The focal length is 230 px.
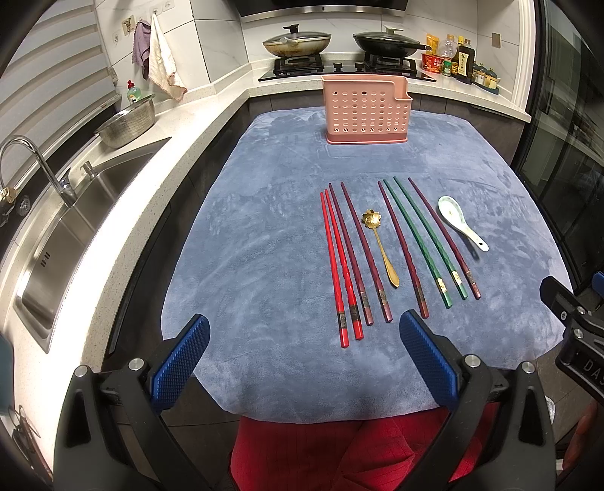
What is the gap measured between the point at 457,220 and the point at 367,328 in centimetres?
22.1

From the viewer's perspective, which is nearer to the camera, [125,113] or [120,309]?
[120,309]

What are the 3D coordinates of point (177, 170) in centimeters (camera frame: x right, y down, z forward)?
(-24.8, -14.7, 39.5)

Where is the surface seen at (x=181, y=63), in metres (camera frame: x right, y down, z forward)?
(-0.476, -0.713, 0.606)

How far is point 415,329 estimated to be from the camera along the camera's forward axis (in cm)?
9.1

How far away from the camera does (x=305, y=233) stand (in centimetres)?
32.8

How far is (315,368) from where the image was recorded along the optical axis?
0.722ft

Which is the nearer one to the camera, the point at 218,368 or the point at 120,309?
the point at 218,368

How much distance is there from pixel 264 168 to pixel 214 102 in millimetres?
468

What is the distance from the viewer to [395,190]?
14.26 inches

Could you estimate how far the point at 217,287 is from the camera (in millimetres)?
292

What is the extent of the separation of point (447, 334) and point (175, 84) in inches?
42.08

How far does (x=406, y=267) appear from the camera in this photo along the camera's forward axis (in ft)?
0.91

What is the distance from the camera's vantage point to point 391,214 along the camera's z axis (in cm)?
32.8

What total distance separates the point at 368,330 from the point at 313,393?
0.09 m

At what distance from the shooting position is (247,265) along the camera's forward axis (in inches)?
12.05

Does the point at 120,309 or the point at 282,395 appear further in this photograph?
the point at 120,309

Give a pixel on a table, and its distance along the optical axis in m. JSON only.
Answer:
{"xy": [264, 264], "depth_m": 0.304}
